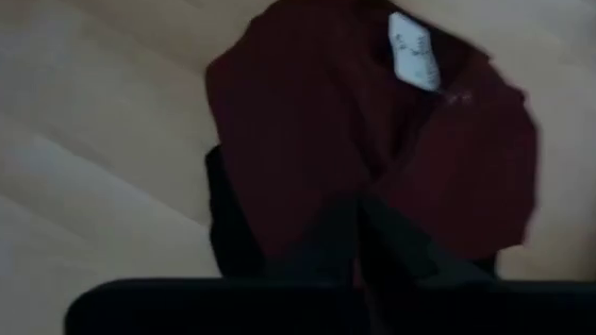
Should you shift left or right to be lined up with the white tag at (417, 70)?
right
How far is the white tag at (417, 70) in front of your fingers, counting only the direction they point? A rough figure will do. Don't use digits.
five inches
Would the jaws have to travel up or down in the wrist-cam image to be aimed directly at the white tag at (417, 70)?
up
